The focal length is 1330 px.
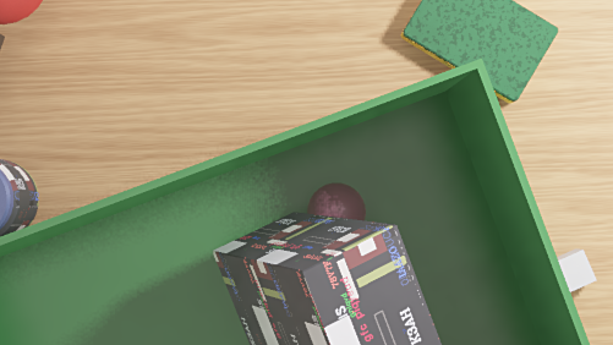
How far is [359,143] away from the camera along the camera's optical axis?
3.265 feet

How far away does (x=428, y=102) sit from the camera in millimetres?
997

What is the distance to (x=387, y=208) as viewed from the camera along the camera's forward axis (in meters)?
0.99

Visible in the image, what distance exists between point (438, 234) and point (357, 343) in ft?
0.70

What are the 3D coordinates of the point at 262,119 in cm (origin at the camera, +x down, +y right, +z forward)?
(-4.0, -3.3, 99.8)

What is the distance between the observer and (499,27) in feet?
3.21

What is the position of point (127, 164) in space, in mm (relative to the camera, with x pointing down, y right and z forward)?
(-6, -133, 995)

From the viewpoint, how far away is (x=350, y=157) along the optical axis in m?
0.99

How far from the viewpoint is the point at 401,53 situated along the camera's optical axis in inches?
39.39

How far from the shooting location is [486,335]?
0.99 meters

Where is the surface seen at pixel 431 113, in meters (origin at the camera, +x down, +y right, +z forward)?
(-0.044, 0.093, 0.997)

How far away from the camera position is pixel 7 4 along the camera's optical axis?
3.092ft

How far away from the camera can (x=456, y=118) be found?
989mm
